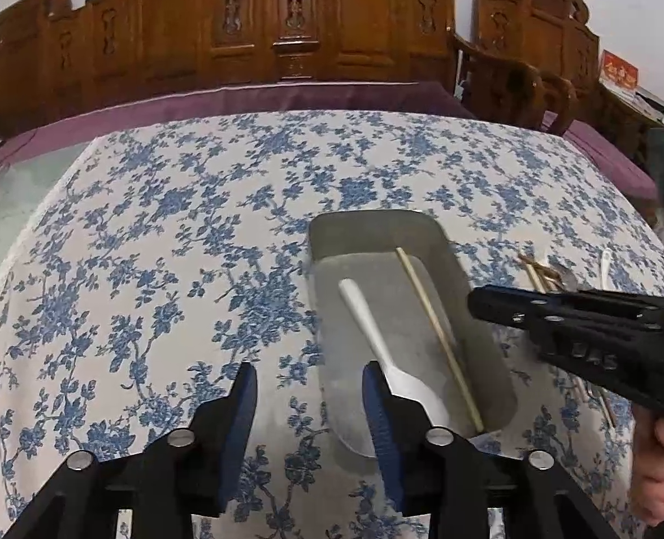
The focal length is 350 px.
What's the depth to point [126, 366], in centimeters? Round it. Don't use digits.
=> twenty-five centimetres
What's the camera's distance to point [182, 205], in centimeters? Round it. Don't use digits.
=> forty centimetres
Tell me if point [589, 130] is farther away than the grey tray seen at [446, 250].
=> yes
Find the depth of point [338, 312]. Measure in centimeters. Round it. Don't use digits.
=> thirty centimetres
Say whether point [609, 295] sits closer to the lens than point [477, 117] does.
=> yes
